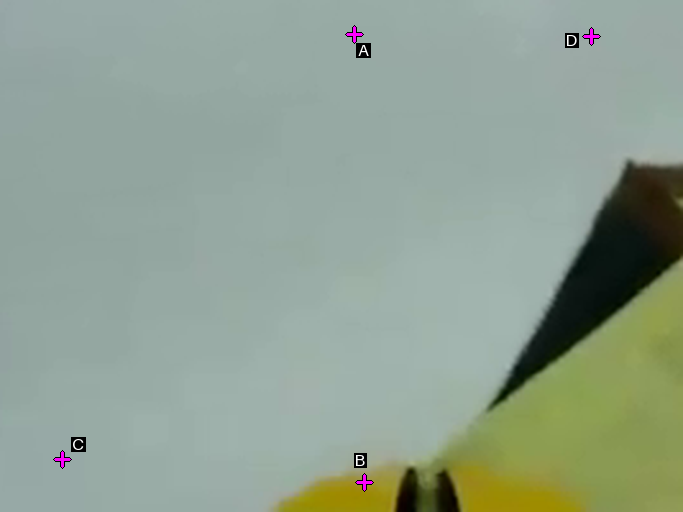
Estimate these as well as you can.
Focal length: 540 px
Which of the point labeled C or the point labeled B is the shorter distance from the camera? The point labeled B
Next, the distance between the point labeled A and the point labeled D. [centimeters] About 12.4 centimeters
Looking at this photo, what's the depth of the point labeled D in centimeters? About 24.5 centimeters
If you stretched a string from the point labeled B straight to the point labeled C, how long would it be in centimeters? About 9.0 centimeters
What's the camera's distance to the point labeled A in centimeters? About 24.3 centimeters
